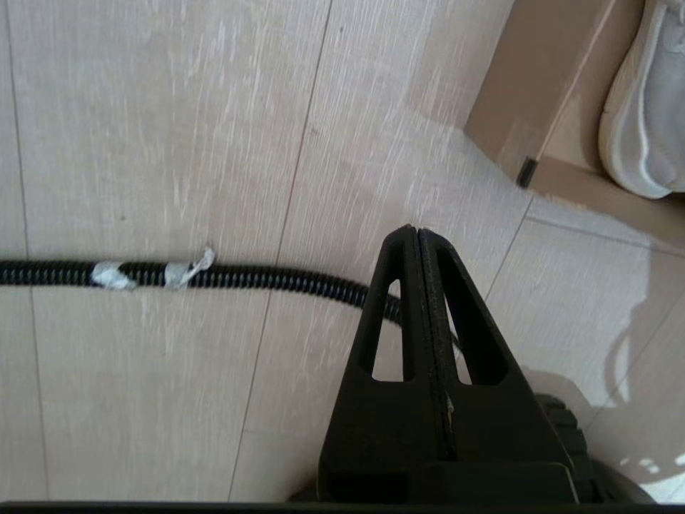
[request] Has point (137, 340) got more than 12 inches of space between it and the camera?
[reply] yes
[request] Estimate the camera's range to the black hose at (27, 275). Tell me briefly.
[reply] Maybe 14.9 inches.
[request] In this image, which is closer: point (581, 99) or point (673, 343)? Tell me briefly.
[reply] Point (581, 99), by the look of it.
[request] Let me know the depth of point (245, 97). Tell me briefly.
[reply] Roughly 12.9 inches.
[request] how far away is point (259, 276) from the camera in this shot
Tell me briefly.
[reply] Looks like 15.1 inches.
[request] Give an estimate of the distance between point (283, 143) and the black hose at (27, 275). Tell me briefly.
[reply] Around 9.0 inches.
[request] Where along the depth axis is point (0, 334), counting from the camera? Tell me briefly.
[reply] Somewhere near 16.4 inches.
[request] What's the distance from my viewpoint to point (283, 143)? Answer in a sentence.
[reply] I'd estimate 13.6 inches.
